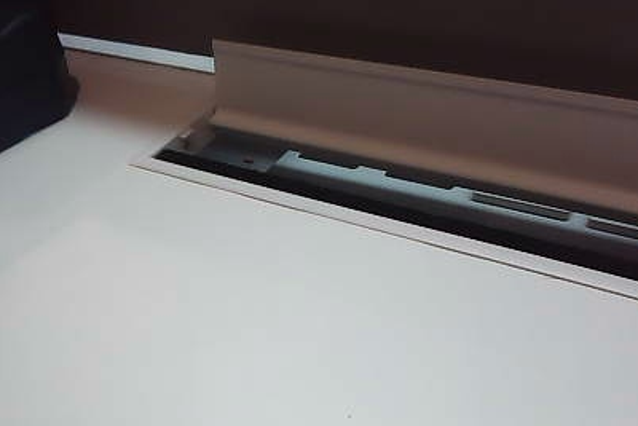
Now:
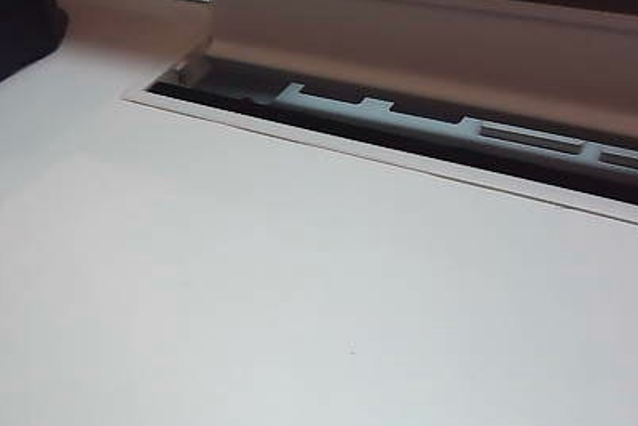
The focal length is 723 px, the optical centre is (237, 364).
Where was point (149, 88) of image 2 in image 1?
[156, 155]
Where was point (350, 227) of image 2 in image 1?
[347, 292]
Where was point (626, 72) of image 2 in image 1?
[609, 149]
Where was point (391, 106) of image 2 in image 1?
[386, 173]
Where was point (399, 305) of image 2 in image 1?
[394, 369]
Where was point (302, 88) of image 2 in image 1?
[300, 154]
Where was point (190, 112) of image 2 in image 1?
[194, 178]
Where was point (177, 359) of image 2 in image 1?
[180, 419]
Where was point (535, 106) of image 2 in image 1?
[523, 178]
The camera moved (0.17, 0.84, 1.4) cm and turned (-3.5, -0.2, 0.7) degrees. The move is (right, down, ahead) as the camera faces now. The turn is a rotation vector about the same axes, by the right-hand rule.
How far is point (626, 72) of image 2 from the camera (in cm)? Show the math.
Match in image 1: (609, 149)
Lens distortion: small
Corrected for the turn = (609, 149) rotated by (3.5, 0.2, -0.7) degrees = (617, 95)
Shift in y = 95 - 72 = 23 px
Pixels from centre = 95 - 364 = -269 px
Depth = (focal length * move down - pixels from centre * move ahead) / shift = (723 * 0.84 - (-269) * 1.4) / 23 = (607.32 - (-376.6)) / 23 = 983.92 / 23 = 42.8 cm
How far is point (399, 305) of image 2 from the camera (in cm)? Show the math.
Match in image 1: (394, 369)
Lens distortion: small
Corrected for the turn = (394, 369) rotated by (3.5, 0.2, -0.7) degrees = (397, 323)
Shift in y = 323 - 305 = 18 px
Pixels from centre = 323 - 364 = -41 px
Depth = (focal length * move down - pixels from centre * move ahead) / shift = (723 * 0.84 - (-41) * 1.4) / 18 = (607.32 - (-57.4)) / 18 = 664.72 / 18 = 36.9 cm
